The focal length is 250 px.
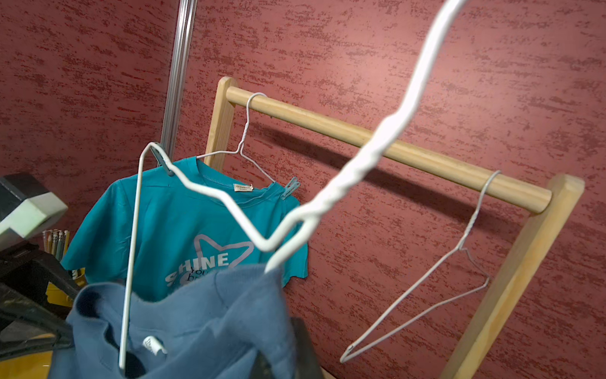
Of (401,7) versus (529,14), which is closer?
(529,14)

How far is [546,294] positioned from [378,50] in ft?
1.701

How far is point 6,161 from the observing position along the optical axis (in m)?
0.495

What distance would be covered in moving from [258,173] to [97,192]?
0.470 meters

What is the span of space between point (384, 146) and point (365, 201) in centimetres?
51.3

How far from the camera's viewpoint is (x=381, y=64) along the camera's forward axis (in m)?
0.540

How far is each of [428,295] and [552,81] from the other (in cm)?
41.1

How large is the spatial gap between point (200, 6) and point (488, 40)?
2.331 ft

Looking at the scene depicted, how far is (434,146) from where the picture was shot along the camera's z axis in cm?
52.3

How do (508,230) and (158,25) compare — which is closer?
(508,230)

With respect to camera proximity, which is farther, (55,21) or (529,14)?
(55,21)

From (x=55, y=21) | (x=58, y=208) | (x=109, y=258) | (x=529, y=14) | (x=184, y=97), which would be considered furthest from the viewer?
(x=184, y=97)

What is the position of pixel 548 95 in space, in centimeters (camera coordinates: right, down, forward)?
(39.7, -14.3, 45.1)

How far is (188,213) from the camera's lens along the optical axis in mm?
472

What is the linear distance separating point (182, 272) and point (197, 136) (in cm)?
41.2

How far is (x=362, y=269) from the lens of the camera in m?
0.608

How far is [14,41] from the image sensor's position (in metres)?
0.450

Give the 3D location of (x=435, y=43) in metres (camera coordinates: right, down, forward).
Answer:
(0.047, -0.049, 0.096)

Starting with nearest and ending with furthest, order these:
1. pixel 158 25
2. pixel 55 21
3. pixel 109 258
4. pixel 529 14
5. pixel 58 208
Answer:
pixel 58 208, pixel 109 258, pixel 529 14, pixel 55 21, pixel 158 25

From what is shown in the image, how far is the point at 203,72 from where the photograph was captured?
0.739 metres

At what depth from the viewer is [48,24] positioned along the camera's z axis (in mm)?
485

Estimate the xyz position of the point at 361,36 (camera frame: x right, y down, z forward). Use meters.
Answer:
(0.121, -0.298, 0.549)

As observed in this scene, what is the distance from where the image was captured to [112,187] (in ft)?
1.278
